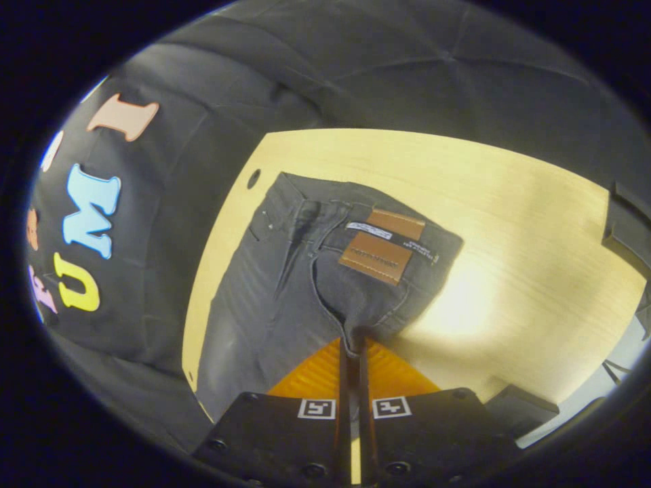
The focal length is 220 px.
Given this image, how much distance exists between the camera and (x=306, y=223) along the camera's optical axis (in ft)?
0.754

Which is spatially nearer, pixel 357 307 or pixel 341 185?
pixel 357 307

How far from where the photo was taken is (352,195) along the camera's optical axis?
0.225 m

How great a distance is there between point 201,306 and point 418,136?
0.661 meters

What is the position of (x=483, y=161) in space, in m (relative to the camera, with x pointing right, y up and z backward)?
(0.147, 0.092, -0.152)

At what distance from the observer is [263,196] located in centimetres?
40.8

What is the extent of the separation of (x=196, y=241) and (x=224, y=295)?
49.8cm

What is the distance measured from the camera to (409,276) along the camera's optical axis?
14.2 cm

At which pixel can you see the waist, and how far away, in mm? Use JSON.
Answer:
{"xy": [357, 251], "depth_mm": 173}

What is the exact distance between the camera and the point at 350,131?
0.963 ft

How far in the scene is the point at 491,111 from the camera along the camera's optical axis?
27.8 centimetres

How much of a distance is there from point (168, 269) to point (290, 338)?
770 mm

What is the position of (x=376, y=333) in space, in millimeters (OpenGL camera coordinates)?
(35, -75, -143)

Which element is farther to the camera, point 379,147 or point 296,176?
point 296,176

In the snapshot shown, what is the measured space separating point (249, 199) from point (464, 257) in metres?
0.438

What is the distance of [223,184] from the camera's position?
693mm

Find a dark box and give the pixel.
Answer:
(633,230)

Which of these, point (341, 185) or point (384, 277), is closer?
point (384, 277)

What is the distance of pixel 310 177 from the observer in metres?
0.314
